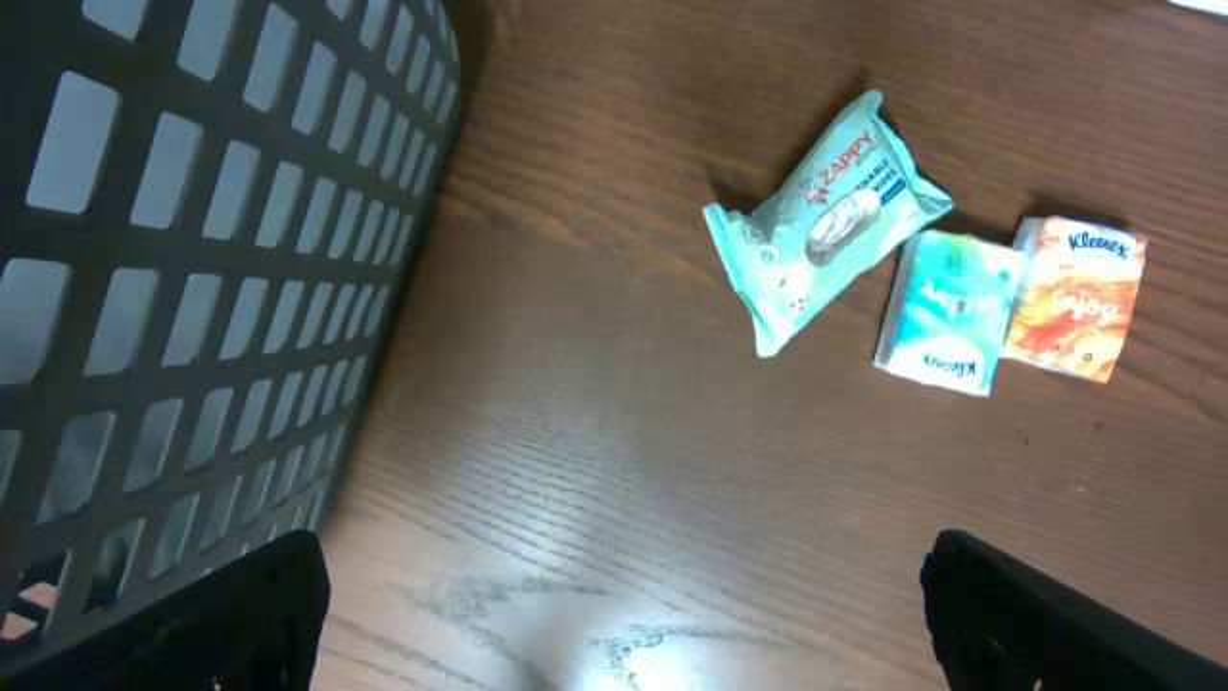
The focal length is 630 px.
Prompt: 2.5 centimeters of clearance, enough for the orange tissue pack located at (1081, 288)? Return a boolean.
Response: False

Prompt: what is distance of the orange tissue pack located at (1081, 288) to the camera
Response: 29.7 centimeters or so.

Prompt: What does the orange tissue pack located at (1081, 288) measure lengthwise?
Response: I'd say 7.1 centimeters.

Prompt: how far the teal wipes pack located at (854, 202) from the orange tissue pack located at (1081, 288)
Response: I get 11.7 centimeters.

